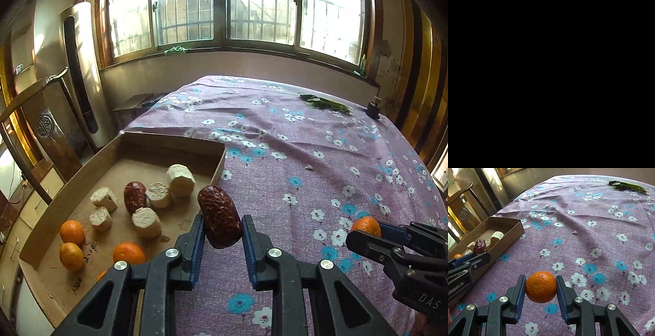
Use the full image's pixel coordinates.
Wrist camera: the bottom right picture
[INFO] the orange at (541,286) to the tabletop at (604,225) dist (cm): 21.2
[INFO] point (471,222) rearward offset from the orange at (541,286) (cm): 60.5
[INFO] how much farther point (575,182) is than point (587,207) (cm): 19.0
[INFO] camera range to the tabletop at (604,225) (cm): 23.5
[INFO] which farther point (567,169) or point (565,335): point (567,169)
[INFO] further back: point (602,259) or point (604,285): point (602,259)
